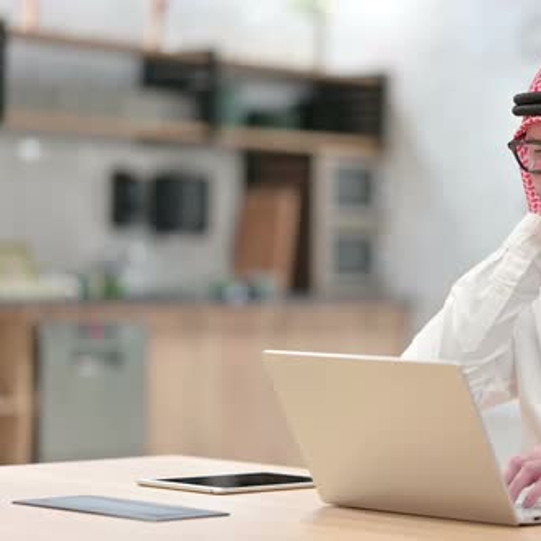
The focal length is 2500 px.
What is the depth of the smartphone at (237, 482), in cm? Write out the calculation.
Edges: (142, 485), (308, 475)
Physical span parallel to the image plane ≈ 23.6 cm
Span in the image = √((308 - 142)² + (485 - 475)²) = 166 px
Depth = focal length · physical span / span in the image = 2500 · 23.6 / 166 = 355.4 cm
